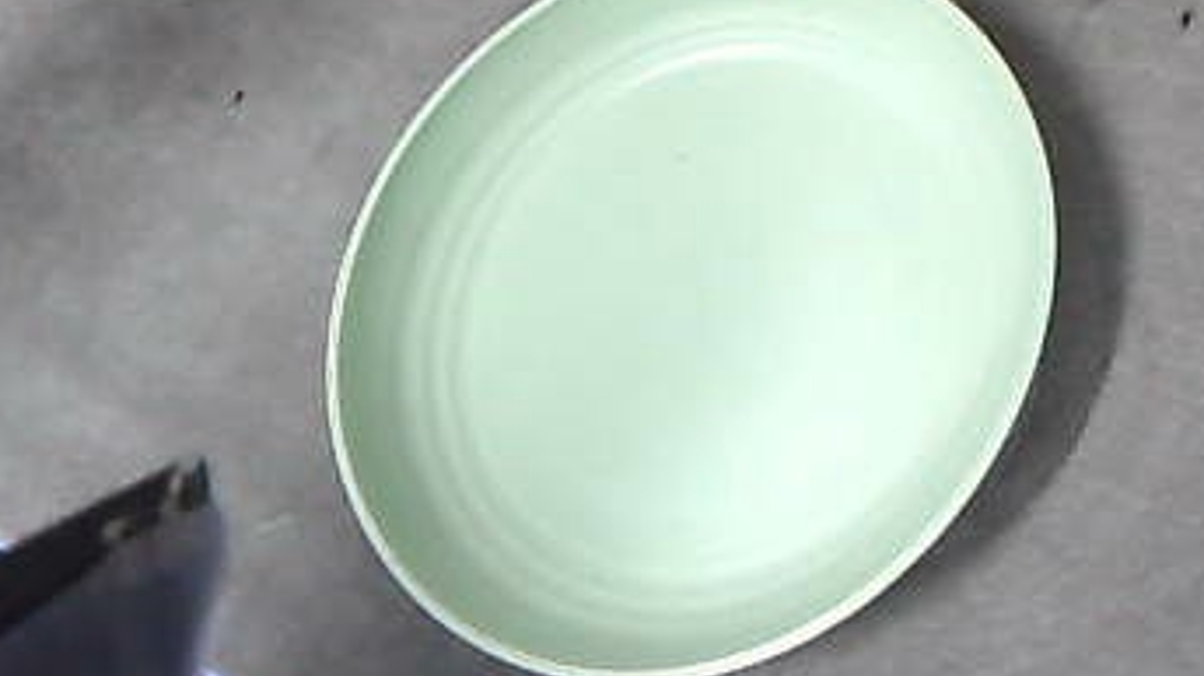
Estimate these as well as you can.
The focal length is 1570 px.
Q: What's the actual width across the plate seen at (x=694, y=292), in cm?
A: In reality, the plate seen at (x=694, y=292) is 19.6 cm wide.
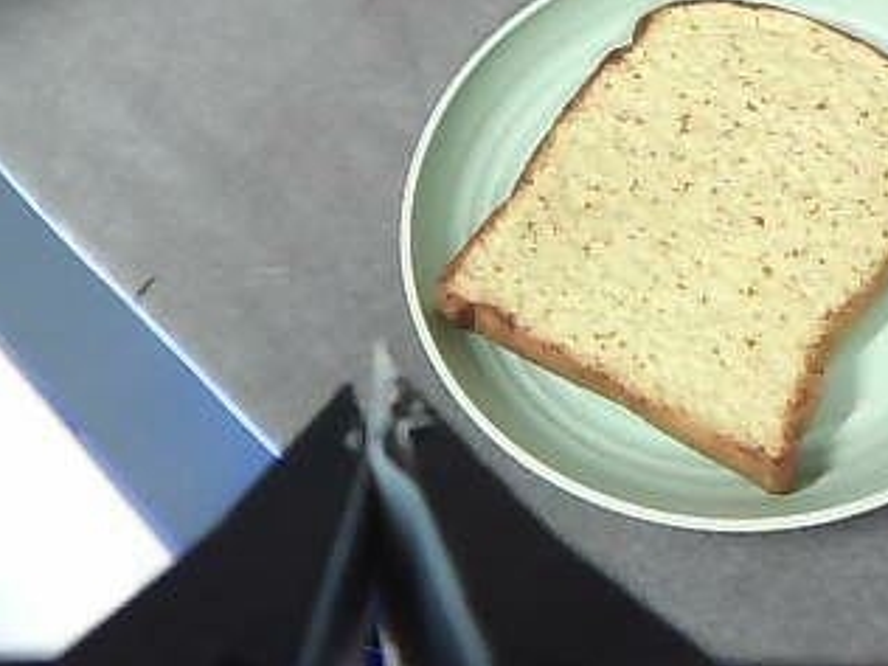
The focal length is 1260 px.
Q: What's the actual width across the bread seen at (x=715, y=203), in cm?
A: In reality, the bread seen at (x=715, y=203) is 10.8 cm wide.
